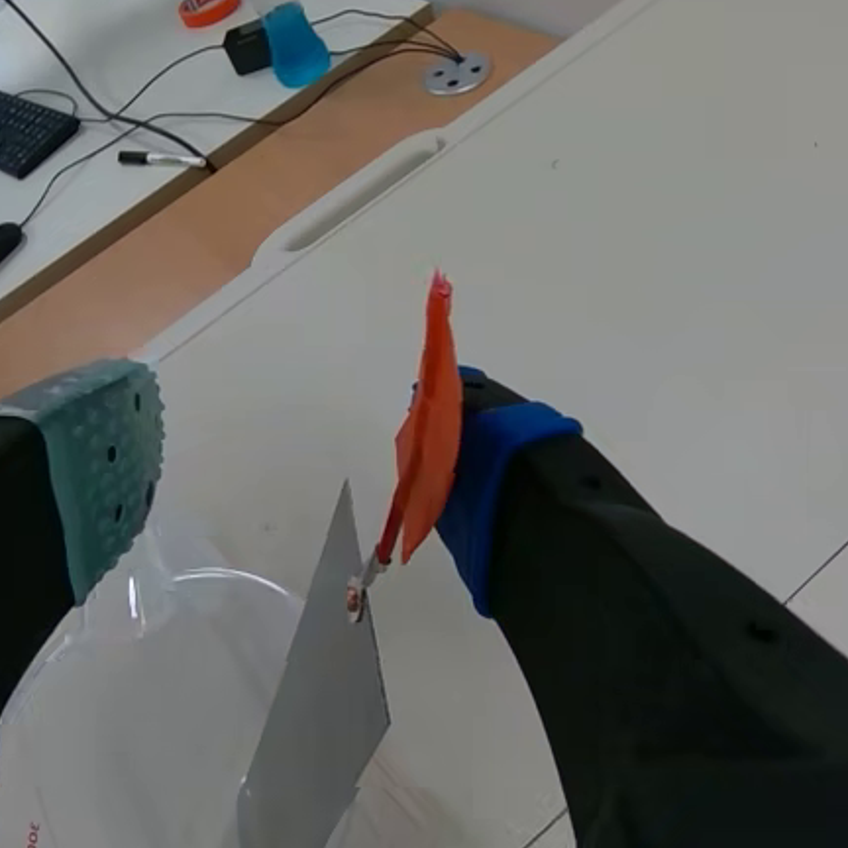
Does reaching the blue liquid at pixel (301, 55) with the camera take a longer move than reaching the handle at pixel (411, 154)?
yes
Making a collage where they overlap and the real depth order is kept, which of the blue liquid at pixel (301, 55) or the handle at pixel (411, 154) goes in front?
the handle
